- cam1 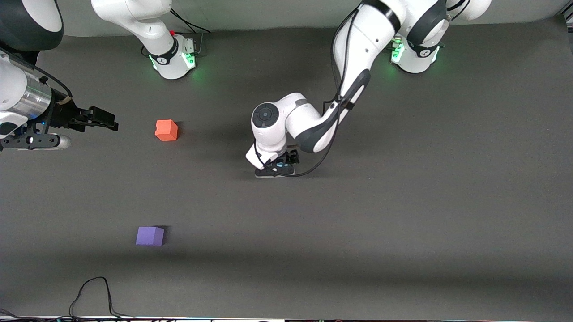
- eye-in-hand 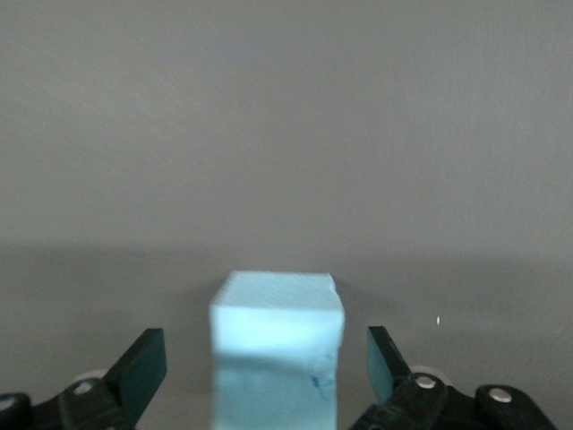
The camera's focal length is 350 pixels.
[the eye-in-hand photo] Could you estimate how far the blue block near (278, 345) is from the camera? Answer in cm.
14.7 cm.
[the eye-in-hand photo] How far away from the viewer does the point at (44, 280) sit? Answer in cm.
20.9 cm.
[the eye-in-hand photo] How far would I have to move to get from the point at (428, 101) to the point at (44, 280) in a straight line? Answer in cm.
25.0 cm.
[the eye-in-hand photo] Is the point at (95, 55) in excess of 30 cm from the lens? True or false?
False.
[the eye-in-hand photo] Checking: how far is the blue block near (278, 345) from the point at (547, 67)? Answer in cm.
20.7 cm.
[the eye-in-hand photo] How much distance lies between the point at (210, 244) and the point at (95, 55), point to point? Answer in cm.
12.7 cm.
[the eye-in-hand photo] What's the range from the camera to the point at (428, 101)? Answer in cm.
19.5 cm.
